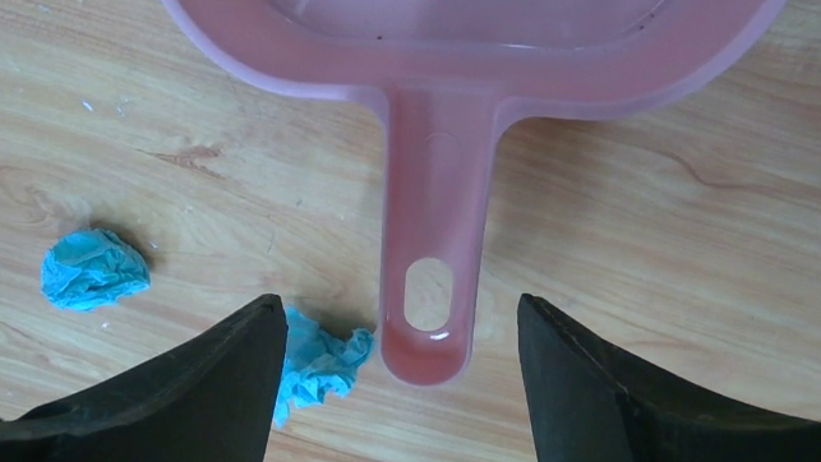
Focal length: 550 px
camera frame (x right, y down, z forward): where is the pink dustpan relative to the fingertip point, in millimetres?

25, -75, -1

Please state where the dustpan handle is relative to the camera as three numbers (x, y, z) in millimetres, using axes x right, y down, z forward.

10, -25, 130

